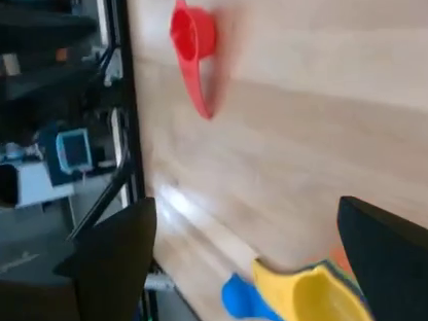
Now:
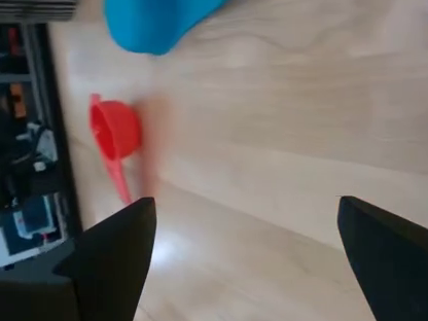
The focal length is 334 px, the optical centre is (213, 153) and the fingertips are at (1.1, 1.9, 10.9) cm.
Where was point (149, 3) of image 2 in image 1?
out of view
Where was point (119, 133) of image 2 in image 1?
[201, 34]
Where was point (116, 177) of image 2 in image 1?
[192, 77]
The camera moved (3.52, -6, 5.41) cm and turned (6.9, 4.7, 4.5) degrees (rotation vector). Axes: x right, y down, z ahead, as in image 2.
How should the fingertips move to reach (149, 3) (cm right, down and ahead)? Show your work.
Match in image 1: out of view, so can't triangulate
Depth ~ 22.3 cm
Right of the camera = (x - centre x) * depth / focal length = (149 - 213) * 22.3 / 334 = -4.3 cm
Down from the camera = (y - centre y) * depth / focal length = (3 - 153) * 22.3 / 334 = -10.0 cm
Offset = (right, down, depth) - fingertips = (-4.3, -10.0, 22.3) - (1.1, 1.9, 10.9) = (-5.4, -11.9, 11.4) cm
Between the fingers? no
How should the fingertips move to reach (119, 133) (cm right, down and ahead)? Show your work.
Match in image 1: (201, 34)
Lens distortion: small
Corrected for the turn = (201, 34) rotated by (-6.9, -4.7, -4.5) degrees = (167, 79)
Parallax in y = 79 - 133 = -54 px
Pixels from centre = 79 - 153 = -74 px
Depth = (focal length * move down - pixels from centre * move ahead) / parallax = (334 * (-6) - (-74) * 5.41) / (-54) = (-2004 - (-400.34)) / (-54) = -1603.66 / (-54) = 29.7 cm
Right of the camera = (x - centre x) * depth / focal length = (119 - 213) * 29.7 / 334 = -8.4 cm
Down from the camera = (y - centre y) * depth / focal length = (133 - 153) * 29.7 / 334 = -1.8 cm
Offset = (right, down, depth) - fingertips = (-8.4, -1.8, 29.7) - (1.1, 1.9, 10.9) = (-9.5, -3.7, 18.8) cm
Between the fingers? no
